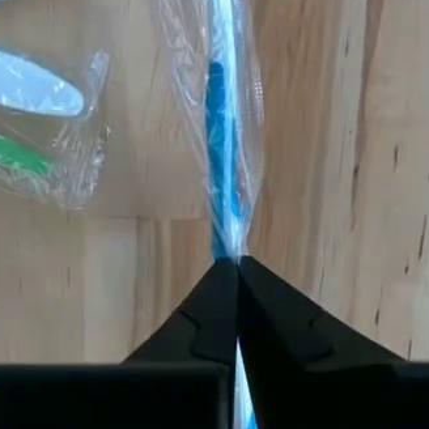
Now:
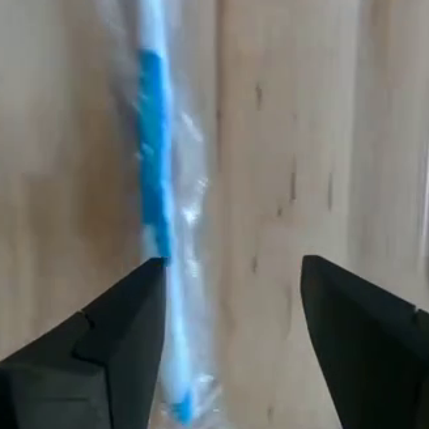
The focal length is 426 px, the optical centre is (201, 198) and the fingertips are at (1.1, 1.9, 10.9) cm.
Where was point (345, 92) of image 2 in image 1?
out of view
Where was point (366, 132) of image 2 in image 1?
out of view
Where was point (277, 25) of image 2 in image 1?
[419, 91]
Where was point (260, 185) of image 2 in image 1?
[390, 241]
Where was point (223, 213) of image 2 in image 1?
[352, 266]
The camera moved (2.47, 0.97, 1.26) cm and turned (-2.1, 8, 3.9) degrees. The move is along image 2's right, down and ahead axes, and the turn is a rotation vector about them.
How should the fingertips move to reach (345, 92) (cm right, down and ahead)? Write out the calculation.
Same point in image 1: out of view, so can't triangulate
Depth by eye: about 13.9 cm
Right of the camera = (x - centre x) * depth / focal length = (345 - 201) * 13.9 / 426 = 4.7 cm
Down from the camera = (y - centre y) * depth / focal length = (92 - 198) * 13.9 / 426 = -3.5 cm
Offset = (right, down, depth) - fingertips = (4.7, -3.5, 13.9) - (1.1, 1.9, 10.9) = (3.6, -5.4, 3.0) cm
Would closing now pinch that exact spot? no
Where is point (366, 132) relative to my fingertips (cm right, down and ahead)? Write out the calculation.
Same point in image 1: out of view, so can't triangulate
Depth by eye: about 14.3 cm
Right of the camera = (x - centre x) * depth / focal length = (366 - 201) * 14.3 / 426 = 5.5 cm
Down from the camera = (y - centre y) * depth / focal length = (132 - 198) * 14.3 / 426 = -2.2 cm
Offset = (right, down, depth) - fingertips = (5.5, -2.2, 14.3) - (1.1, 1.9, 10.9) = (4.4, -4.1, 3.4) cm
Would closing now pinch that exact spot? no
